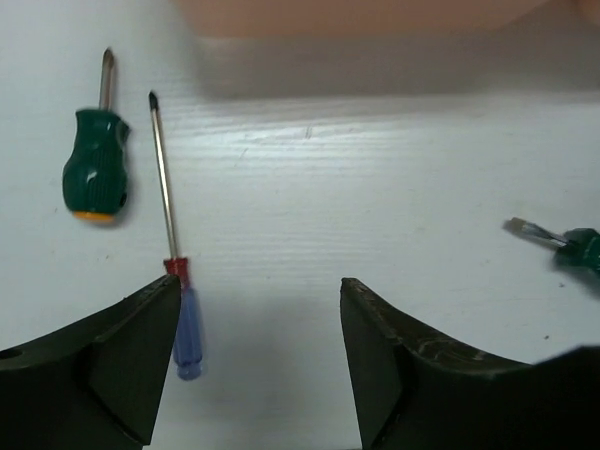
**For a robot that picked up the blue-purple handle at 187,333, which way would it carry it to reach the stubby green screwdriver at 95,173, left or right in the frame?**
Left

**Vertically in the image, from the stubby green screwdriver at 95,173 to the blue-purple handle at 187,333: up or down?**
Down

